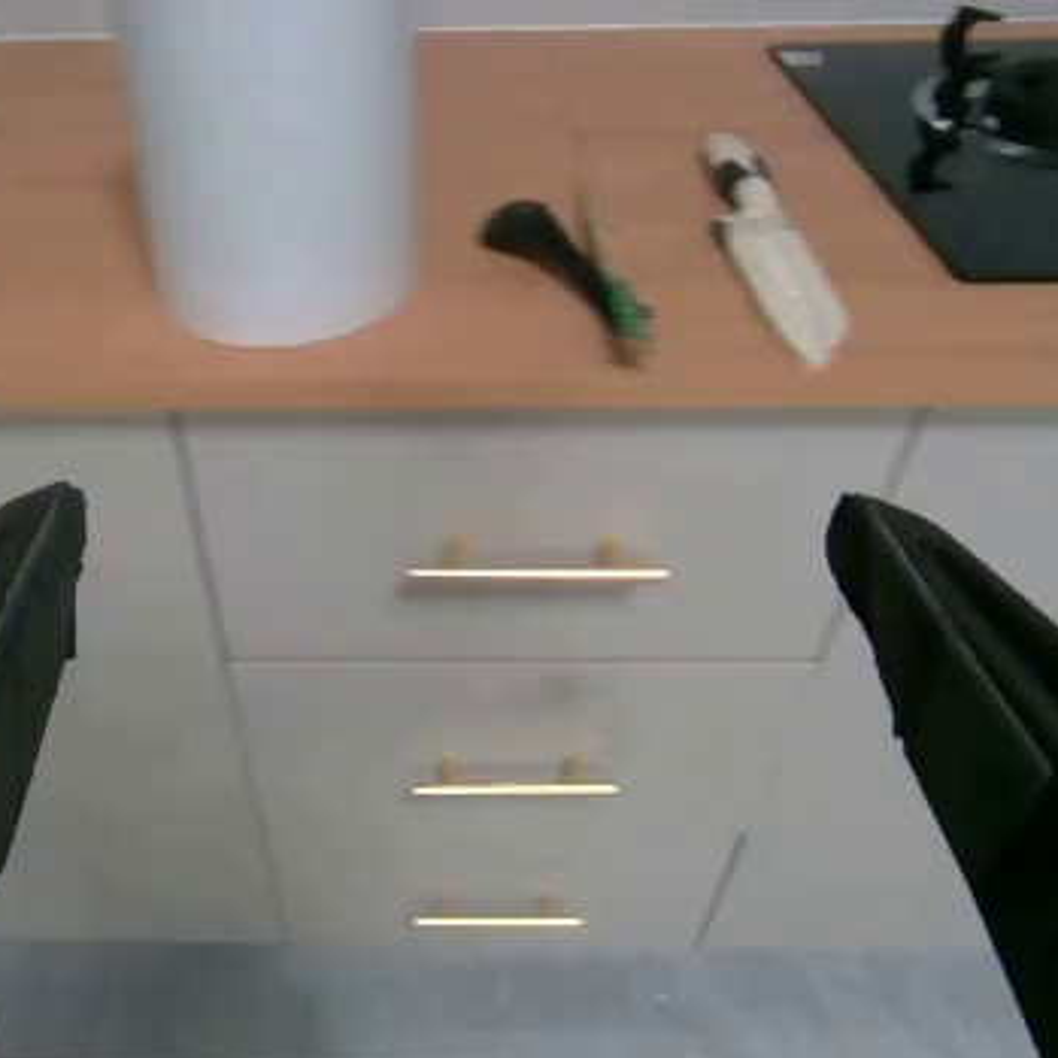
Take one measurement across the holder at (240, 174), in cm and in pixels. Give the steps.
Real size ≈ 12.4 cm
Endpoints: (140, 174), (413, 174)
Apparent size = 413 - 140 = 273 px
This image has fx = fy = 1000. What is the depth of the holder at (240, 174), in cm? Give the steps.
Depth = focal length · real size / apparent size = 1000 · 12.4 / 273 = 45.4 cm
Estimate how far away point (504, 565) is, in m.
0.55
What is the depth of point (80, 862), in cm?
79.7
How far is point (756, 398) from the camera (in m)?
0.46
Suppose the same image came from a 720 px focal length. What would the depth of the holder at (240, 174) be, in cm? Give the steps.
Depth = focal length · real size / apparent size = 720 · 12.4 / 273 = 32.7 cm
